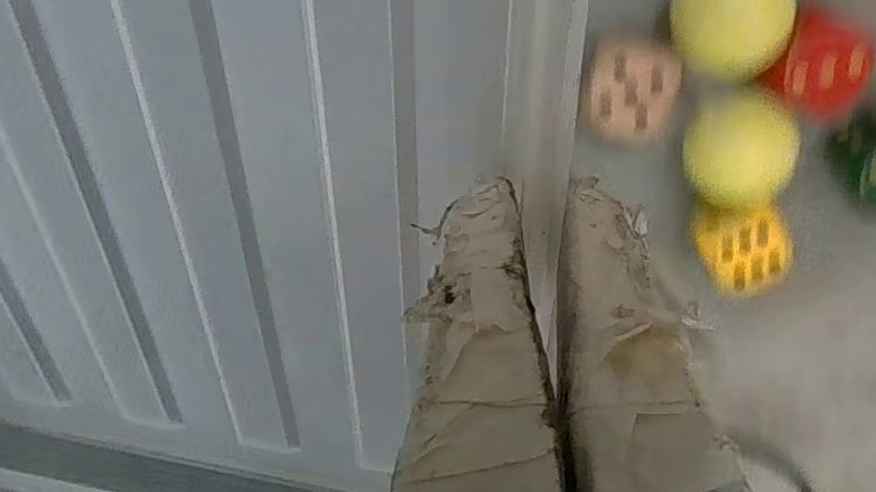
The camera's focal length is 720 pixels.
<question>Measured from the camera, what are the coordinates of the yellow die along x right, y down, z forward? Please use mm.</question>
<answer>155, -4, 414</answer>
